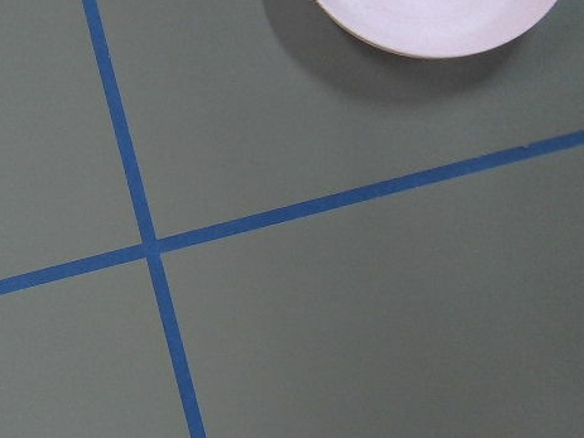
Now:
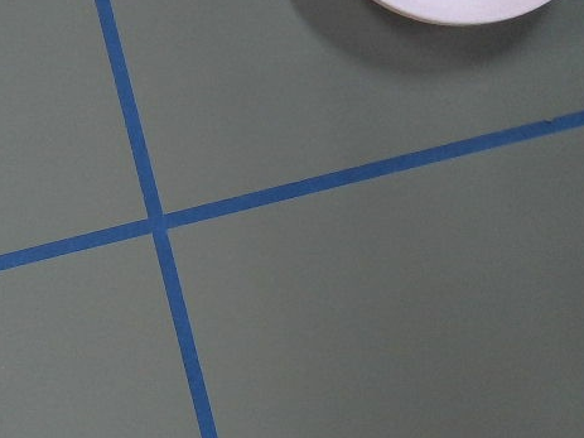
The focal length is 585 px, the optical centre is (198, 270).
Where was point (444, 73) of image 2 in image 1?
[424, 102]
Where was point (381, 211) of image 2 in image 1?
[365, 234]
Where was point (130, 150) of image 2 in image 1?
[124, 179]
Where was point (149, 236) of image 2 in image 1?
[143, 260]
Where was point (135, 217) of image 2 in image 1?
[129, 242]
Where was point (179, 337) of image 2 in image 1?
[172, 357]
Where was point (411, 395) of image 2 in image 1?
[397, 412]
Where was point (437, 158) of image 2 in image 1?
[418, 183]
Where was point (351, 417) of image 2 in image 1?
[339, 433]
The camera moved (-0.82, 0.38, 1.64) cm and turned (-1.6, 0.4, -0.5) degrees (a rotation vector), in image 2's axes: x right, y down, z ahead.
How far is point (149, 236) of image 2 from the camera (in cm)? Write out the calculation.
In image 1: (143, 260)
Lens distortion: small
Without the rotation = (143, 260) rotated by (1.6, -0.4, 0.5) degrees = (139, 243)
Shift in x = 139 - 149 = -10 px
Pixels from centre = 139 - 198 = -59 px
Depth = (focal length × move right - pixels from centre × move ahead) / shift = (585 × (-0.82) - (-59) × 1.64) / (-10) = (-479.7 - (-96.76)) / (-10) = -382.94 / (-10) = 38.3 cm
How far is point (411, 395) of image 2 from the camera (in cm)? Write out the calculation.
In image 1: (397, 412)
Lens distortion: small
Without the rotation = (397, 412) rotated by (1.6, -0.4, 0.5) degrees = (390, 396)
Shift in x = 390 - 411 = -21 px
Pixels from centre = 390 - 198 = 192 px
Depth = (focal length × move right - pixels from centre × move ahead) / shift = (585 × (-0.82) - 192 × 1.64) / (-21) = (-479.7 - 314.88) / (-21) = -794.58 / (-21) = 37.8 cm
